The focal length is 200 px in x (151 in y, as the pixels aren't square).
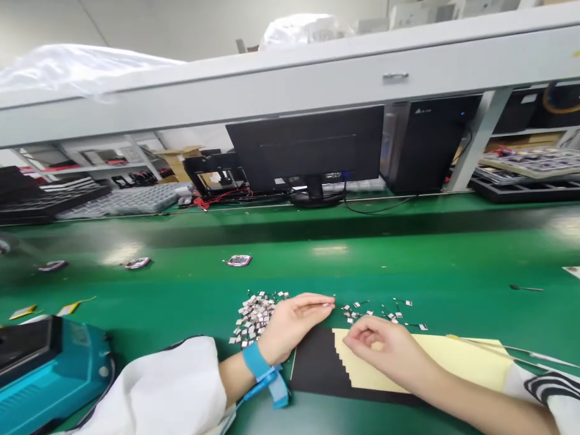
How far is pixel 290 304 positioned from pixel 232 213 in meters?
0.52

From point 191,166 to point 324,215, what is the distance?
0.54 meters

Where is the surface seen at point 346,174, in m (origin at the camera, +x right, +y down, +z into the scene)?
(0.190, -0.187, 0.634)

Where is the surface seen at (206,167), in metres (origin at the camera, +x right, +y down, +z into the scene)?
(-0.295, -0.240, 0.737)

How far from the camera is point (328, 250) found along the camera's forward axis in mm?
458

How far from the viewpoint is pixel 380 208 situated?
59.2 cm

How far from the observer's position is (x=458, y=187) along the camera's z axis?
1.964ft

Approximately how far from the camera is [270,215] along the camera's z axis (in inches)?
25.65

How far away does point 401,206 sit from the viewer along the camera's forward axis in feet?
1.93

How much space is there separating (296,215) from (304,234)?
119 millimetres

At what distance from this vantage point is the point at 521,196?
499 millimetres

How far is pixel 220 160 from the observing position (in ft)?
2.38

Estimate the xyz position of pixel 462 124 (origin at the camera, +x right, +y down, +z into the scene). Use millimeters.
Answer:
(456, -326, 479)

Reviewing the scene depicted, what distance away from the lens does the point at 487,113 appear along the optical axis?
44.4 centimetres

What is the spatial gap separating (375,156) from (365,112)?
163 millimetres

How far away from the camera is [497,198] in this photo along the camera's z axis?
0.52 metres

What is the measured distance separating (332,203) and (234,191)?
0.38 metres
